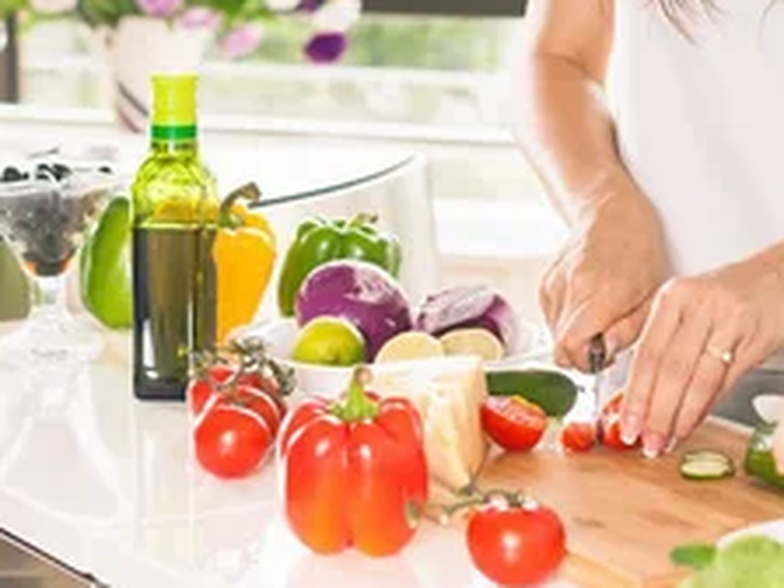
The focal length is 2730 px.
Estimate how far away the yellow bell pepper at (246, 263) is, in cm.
227.1
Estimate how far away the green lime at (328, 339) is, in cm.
201.8
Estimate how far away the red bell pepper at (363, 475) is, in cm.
166.9
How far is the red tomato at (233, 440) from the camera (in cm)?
185.5
